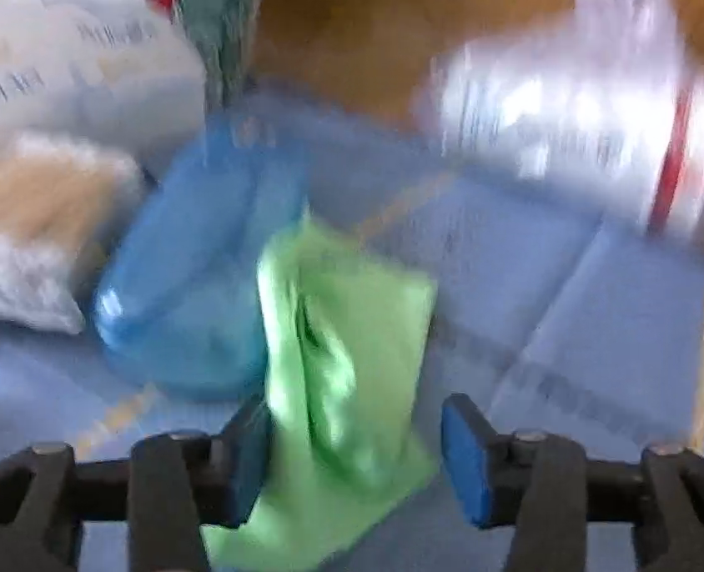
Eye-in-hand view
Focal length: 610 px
Prompt: The green cloth @ (x=342, y=361) closer than 0.07 m to the lens? Yes or no?
Response: no

Prompt: Tell me the depth offset from the point at (x=60, y=393) to the point at (x=642, y=35). Answer in a sentence.
Response: Compared with the point at (x=60, y=393), the point at (x=642, y=35) is farther from the lens by 0.116 m.

Prompt: Of the two, the point at (x=118, y=40) and the blue plastic pouch @ (x=197, y=270), which is closest to the camera? Answer in a sentence.
Response: Of the point at (x=118, y=40) and the blue plastic pouch @ (x=197, y=270), the lower depth value goes to the blue plastic pouch @ (x=197, y=270).

Prompt: Which would the camera see as farther away: the point at (x=468, y=232) or the point at (x=255, y=82)? Answer in a sentence.
Response: Comparing the point at (x=468, y=232) with the point at (x=255, y=82), the object at greater depth is the point at (x=255, y=82).

Prompt: Say whether the point at (x=468, y=127) sits closer to the lens than the point at (x=387, y=248) does. Yes or no?
Response: no

